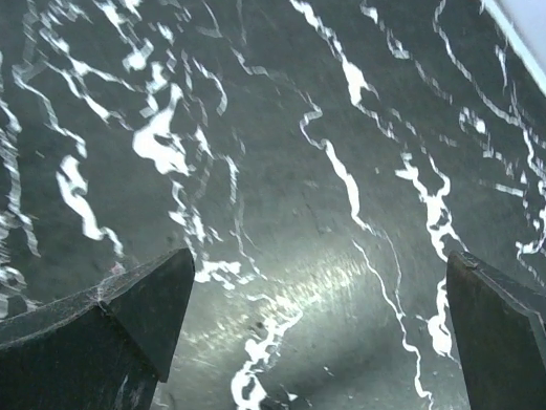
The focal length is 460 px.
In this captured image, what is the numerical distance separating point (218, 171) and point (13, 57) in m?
0.150

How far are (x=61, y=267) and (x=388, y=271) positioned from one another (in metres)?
0.179

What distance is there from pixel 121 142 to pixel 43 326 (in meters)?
0.206

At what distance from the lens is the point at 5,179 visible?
11.11 inches

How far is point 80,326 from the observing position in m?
0.092

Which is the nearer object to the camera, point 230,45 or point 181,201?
point 181,201

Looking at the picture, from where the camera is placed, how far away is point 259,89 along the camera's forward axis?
0.947 feet

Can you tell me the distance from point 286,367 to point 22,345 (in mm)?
177

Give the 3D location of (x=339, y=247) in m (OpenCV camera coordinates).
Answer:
(0.038, 0.024, 0.256)

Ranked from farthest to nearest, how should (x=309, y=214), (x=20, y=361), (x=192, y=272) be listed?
(x=309, y=214) > (x=192, y=272) > (x=20, y=361)

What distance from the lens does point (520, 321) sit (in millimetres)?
82

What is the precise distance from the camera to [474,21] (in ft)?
0.963

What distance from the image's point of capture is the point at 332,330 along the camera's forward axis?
9.56 inches

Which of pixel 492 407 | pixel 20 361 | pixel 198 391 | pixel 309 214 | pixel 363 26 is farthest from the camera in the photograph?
pixel 363 26

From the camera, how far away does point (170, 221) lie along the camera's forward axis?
268 millimetres

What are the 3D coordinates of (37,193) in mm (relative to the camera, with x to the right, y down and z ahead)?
(-132, -6, 279)

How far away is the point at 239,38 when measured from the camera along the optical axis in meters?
0.301

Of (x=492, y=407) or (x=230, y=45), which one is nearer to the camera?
(x=492, y=407)

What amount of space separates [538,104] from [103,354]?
288 millimetres

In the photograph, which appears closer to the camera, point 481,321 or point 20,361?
point 20,361

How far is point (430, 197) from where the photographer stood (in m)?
0.260

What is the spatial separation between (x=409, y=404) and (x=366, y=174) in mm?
129

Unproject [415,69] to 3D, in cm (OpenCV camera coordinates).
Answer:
(9.3, -8.8, 28.6)
